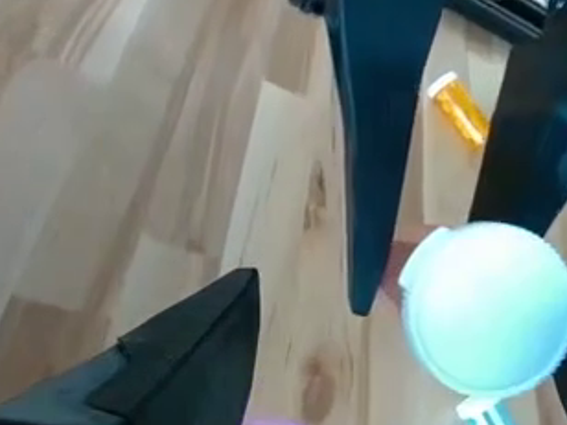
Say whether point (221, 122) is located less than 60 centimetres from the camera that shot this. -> yes
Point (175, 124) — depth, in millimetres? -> around 358 millimetres
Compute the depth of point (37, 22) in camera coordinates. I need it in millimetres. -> around 353 millimetres
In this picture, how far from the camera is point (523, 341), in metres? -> around 0.086 metres
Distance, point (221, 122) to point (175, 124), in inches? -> around 1.2 inches
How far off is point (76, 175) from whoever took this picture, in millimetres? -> around 316 millimetres
